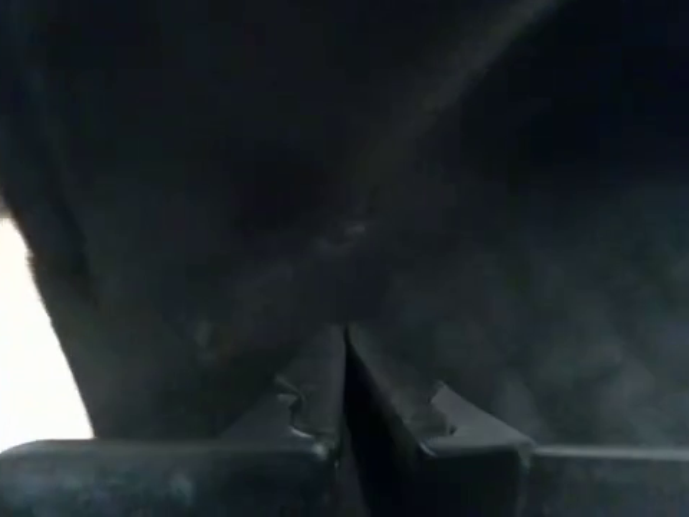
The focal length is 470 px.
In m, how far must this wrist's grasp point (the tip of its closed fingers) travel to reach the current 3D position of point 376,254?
0.036

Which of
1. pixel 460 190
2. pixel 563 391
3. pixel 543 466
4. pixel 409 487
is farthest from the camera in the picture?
pixel 460 190

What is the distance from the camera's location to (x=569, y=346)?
0.402ft

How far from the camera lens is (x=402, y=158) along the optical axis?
5.99 inches

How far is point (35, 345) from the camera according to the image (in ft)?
0.457

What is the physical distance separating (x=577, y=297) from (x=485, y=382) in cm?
3.5

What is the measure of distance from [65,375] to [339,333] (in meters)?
0.092

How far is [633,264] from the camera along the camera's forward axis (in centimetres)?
13.2

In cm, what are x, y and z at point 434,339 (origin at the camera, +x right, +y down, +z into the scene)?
(2.3, 2.1, 12.5)

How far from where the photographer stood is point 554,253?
135 mm

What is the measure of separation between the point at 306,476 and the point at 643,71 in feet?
0.546

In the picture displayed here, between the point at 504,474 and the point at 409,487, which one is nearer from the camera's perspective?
the point at 504,474

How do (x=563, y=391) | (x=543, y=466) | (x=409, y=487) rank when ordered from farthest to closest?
(x=563, y=391) → (x=409, y=487) → (x=543, y=466)

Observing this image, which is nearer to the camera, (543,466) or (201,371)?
(543,466)

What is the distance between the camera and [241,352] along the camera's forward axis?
0.127m

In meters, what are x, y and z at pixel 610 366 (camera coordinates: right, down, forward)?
(0.065, 0.027, 0.120)

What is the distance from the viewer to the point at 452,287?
13.2cm

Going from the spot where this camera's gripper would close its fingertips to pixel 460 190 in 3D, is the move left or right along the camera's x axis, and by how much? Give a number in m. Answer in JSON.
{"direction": "right", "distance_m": 0.035}

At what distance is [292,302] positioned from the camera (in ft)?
0.437

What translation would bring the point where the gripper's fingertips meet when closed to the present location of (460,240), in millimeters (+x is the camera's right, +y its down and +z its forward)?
(33, -24, 29)

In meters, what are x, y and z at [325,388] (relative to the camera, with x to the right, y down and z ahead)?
(-0.003, 0.020, 0.072)

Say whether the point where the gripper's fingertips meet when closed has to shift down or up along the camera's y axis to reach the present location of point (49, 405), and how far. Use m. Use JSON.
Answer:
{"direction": "down", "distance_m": 0.024}

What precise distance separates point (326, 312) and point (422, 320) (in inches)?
1.03

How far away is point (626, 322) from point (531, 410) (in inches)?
1.37

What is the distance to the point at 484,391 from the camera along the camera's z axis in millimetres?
118

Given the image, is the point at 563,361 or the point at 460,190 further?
the point at 460,190

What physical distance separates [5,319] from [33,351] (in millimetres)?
20
